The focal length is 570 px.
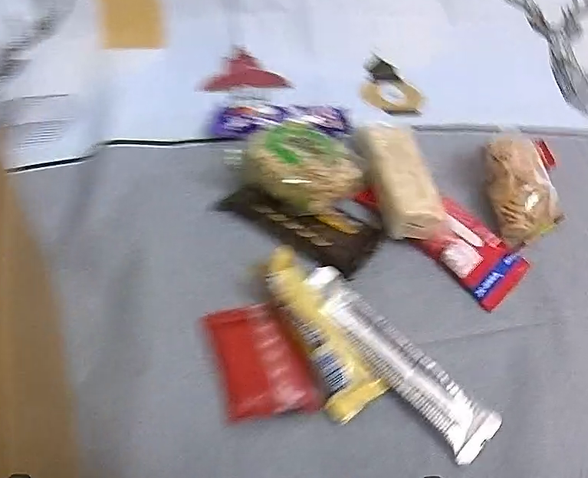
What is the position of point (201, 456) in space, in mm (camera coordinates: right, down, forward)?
(-54, 127, 314)

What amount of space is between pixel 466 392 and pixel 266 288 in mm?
152

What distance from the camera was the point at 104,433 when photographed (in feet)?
1.04

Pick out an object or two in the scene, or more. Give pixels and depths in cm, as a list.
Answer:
- silver bar [407,367]: 35.1 cm
- yellow bar [323,336]: 34.3 cm
- red packet [261,360]: 35.0 cm
- snacks [346,260]: 39.7 cm

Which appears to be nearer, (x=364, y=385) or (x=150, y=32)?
(x=364, y=385)

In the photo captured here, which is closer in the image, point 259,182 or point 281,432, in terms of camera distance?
point 281,432

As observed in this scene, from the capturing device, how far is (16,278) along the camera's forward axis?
26.0 cm

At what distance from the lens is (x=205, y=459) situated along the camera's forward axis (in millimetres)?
314

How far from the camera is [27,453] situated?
0.21 meters

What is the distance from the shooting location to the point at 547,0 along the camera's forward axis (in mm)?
572

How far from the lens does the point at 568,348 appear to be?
38.5 cm

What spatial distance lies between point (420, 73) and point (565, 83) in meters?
0.18

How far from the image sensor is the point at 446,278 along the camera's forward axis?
16.17 inches

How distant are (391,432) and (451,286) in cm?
12.4

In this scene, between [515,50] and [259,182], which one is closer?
[259,182]

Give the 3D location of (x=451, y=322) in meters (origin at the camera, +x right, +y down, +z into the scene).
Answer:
(0.111, 0.056, 0.388)

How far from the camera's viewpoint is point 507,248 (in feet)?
1.41

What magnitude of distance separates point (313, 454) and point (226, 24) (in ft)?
1.33
